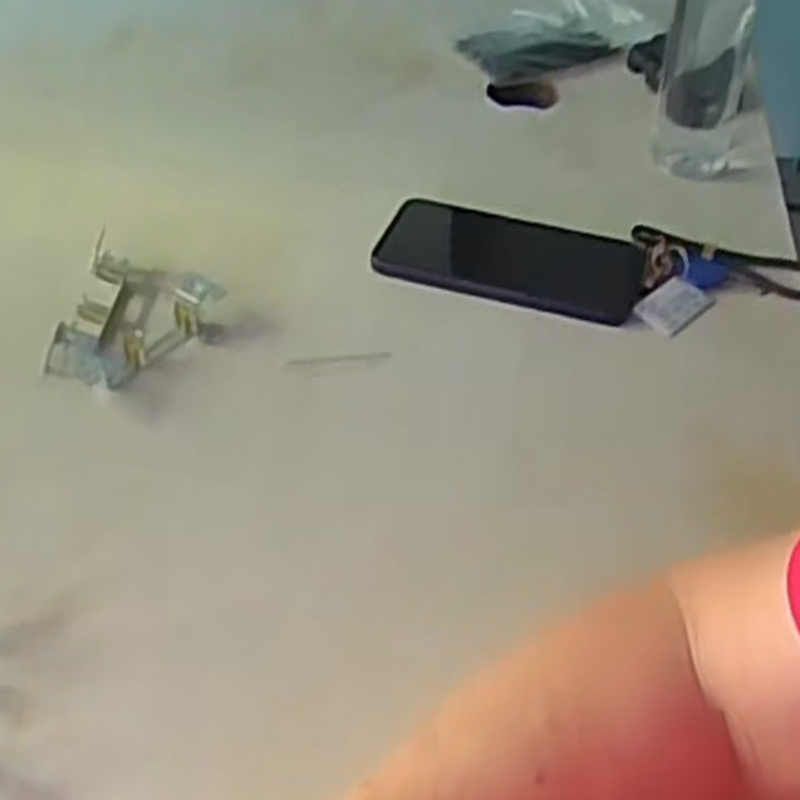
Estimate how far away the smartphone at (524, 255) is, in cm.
70.5
